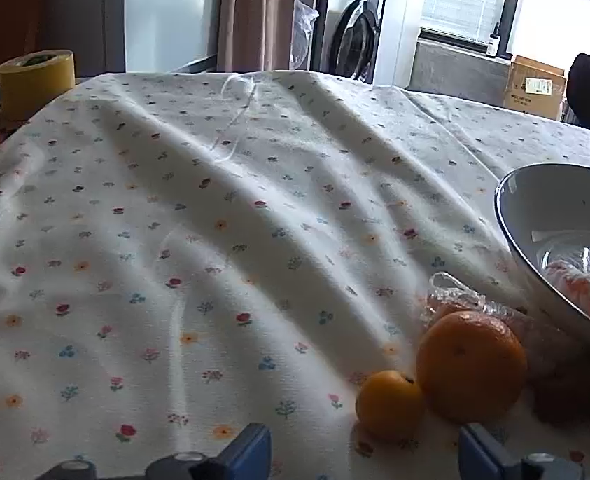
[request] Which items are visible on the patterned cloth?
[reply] Two round orange items, a bowl, clear plastic, a roll of tape, a cardboard box
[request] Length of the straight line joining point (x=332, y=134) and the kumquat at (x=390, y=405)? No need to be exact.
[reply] approximately 275 millimeters
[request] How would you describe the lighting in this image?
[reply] Daylight enters from the background, leaving the foreground comparatively dim.
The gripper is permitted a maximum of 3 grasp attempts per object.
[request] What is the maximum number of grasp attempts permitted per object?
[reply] 3 attempts
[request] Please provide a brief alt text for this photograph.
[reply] Two round orange items rest beside a bowl on a white cloth with a small floral pattern.
